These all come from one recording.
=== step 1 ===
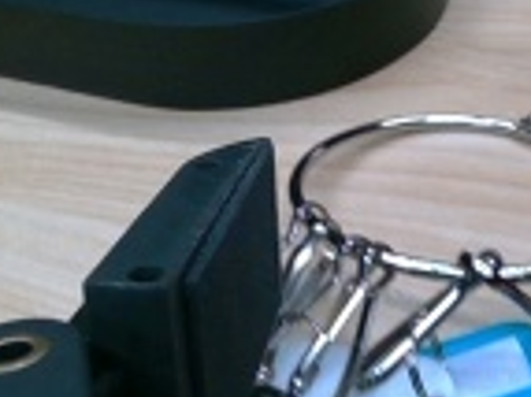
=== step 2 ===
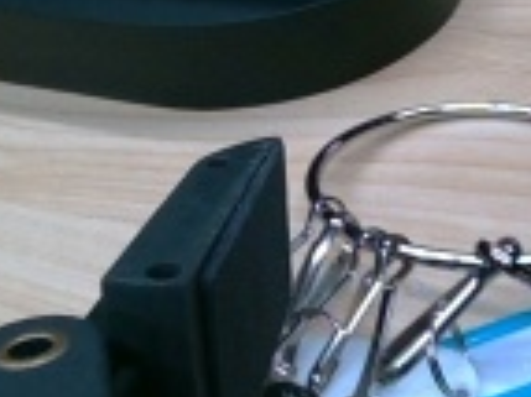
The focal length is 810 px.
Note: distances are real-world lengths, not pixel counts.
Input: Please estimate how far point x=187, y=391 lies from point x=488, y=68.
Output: 19.1 centimetres.
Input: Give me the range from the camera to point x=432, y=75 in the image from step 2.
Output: 24.5 centimetres.
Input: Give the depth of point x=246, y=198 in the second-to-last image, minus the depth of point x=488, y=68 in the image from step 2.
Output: -15.0 centimetres.
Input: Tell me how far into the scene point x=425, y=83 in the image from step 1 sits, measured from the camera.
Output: 25.0 centimetres.
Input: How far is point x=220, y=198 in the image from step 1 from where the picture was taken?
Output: 8.9 centimetres.
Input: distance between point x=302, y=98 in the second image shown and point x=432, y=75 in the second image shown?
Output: 4.1 centimetres.
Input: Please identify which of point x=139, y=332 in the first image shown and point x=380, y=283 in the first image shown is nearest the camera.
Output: Point x=139, y=332 in the first image shown.
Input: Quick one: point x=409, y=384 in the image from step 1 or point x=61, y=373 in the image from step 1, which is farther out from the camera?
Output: Point x=409, y=384 in the image from step 1.
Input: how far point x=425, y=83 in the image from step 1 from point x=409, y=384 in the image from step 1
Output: 11.8 centimetres.
